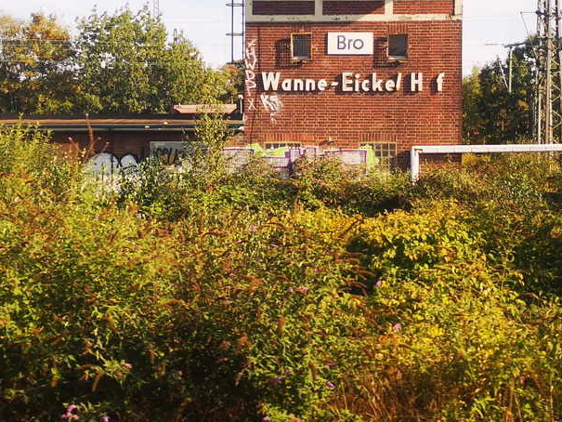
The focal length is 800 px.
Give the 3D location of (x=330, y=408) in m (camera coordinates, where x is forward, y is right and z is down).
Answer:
(7.74, 0.46, 1.83)

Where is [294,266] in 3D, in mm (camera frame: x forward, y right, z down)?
(7993, 134, 530)

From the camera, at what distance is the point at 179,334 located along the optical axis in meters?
8.02

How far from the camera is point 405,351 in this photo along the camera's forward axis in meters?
8.24

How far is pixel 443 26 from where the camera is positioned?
26780mm

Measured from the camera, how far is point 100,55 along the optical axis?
49.1 m

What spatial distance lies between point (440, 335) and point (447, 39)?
20.1 metres

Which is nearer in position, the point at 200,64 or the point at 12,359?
the point at 12,359

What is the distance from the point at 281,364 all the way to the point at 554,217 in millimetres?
6576

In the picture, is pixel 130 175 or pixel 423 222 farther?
pixel 130 175

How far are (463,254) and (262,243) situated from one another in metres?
3.67

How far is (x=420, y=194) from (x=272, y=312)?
991 cm

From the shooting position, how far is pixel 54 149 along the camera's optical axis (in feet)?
54.4

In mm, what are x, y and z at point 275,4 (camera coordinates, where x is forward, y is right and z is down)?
(26712, -189, -7034)

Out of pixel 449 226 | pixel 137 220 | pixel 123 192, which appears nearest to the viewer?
pixel 137 220

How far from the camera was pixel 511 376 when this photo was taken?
782cm

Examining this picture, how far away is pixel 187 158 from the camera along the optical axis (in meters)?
18.1

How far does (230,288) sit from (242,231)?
99 centimetres

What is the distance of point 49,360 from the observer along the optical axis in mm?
7701

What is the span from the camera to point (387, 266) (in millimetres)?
11095

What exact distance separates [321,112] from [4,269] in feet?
65.4

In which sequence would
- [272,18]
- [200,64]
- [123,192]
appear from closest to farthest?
1. [123,192]
2. [272,18]
3. [200,64]

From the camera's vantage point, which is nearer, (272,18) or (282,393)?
(282,393)
